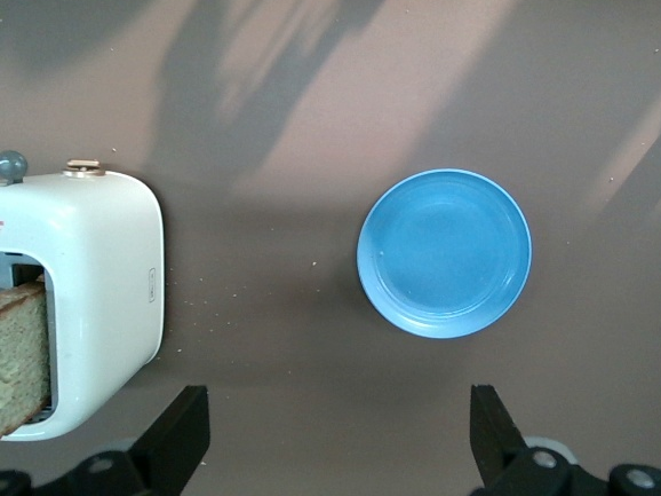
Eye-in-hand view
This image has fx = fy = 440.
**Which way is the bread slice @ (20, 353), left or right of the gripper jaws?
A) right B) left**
B) left

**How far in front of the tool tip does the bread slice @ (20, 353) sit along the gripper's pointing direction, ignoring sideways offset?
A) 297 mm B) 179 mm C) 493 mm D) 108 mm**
B) 179 mm

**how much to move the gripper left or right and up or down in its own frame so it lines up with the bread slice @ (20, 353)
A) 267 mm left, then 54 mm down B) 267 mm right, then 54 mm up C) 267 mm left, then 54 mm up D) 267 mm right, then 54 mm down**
A) 267 mm left, then 54 mm down

